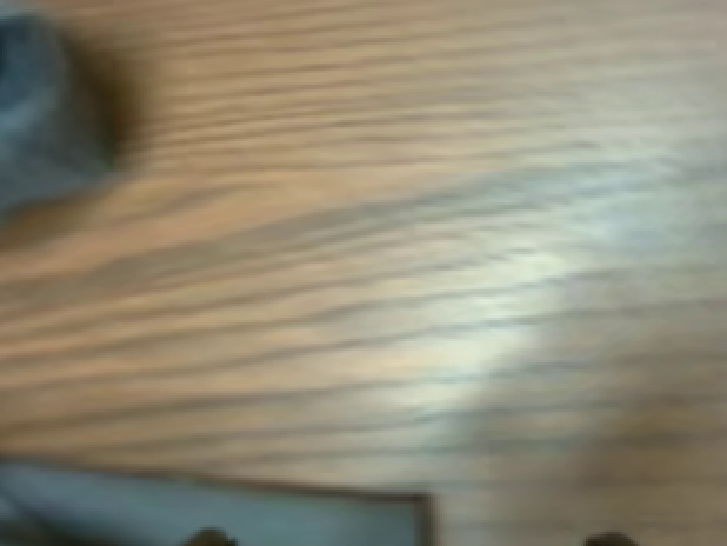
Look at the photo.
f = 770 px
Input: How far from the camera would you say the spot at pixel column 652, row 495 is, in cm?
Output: 17.3 centimeters
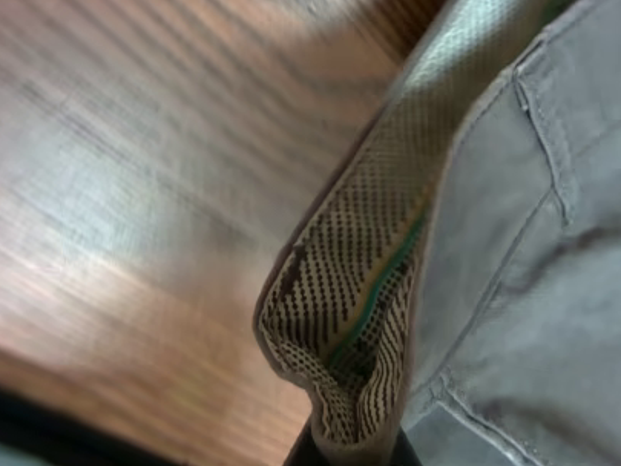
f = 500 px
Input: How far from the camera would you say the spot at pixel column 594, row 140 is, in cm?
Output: 17.5 centimeters
